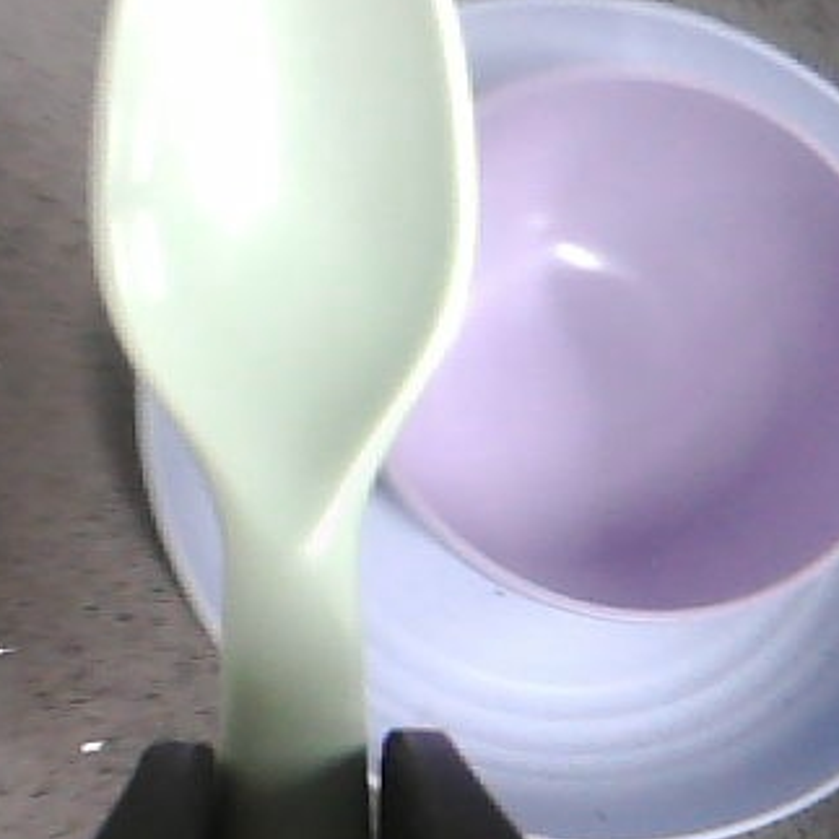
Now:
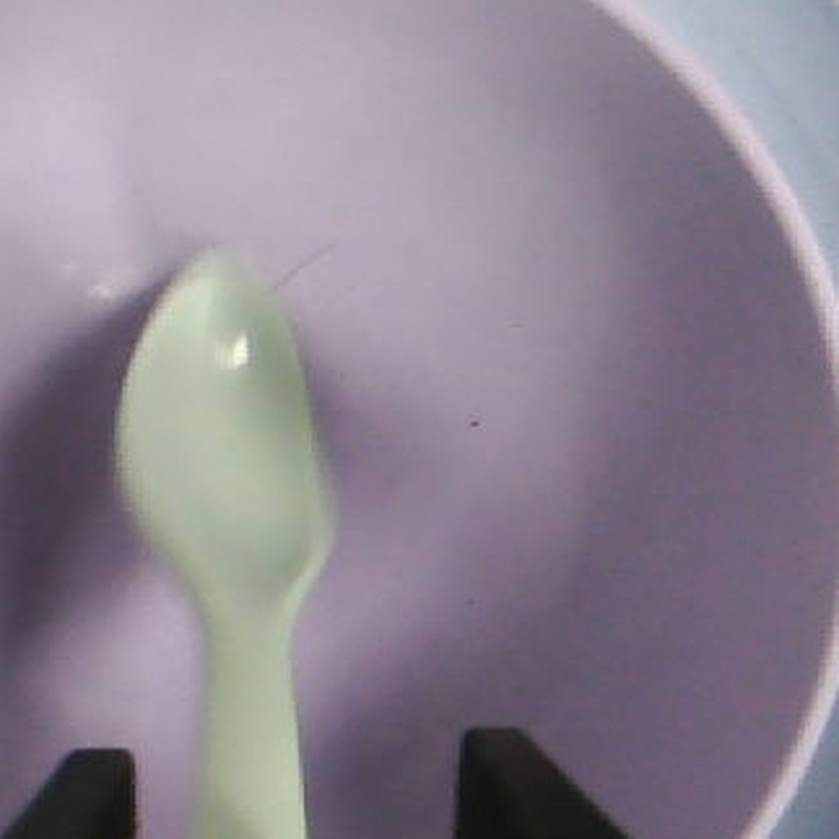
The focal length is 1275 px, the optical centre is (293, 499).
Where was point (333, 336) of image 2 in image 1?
[641, 316]
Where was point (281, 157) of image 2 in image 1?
[638, 216]
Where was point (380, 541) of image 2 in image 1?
[642, 435]
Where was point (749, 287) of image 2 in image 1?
out of view
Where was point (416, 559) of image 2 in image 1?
[661, 450]
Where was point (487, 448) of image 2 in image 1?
[712, 397]
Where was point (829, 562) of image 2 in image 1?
out of view
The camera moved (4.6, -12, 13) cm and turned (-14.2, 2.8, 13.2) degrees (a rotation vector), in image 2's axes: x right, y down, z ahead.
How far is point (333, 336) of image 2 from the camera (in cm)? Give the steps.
Same point in image 1: (641, 316)
Lens distortion: small
Without the rotation = (641, 316) rotated by (14.2, -2.8, -13.2) degrees = (507, -94)
Shift in y = -94 - 336 = -430 px
Pixels from centre = -94 - 499 = -593 px
Depth = (focal length * move down - pixels from centre * move ahead) / shift = (1275 * (-12) - (-593) * 13) / (-430) = (-15300 - (-7709)) / (-430) = -7591 / (-430) = 17.7 cm
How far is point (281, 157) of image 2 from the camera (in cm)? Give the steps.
Same point in image 1: (638, 216)
Lens distortion: small
Without the rotation = (638, 216) rotated by (14.2, -2.8, -13.2) degrees = (485, -208)
Shift in y = -208 - 157 = -365 px
Pixels from centre = -208 - 499 = -707 px
Depth = (focal length * move down - pixels from centre * move ahead) / shift = (1275 * (-12) - (-707) * 13) / (-365) = (-15300 - (-9191)) / (-365) = -6109 / (-365) = 16.7 cm
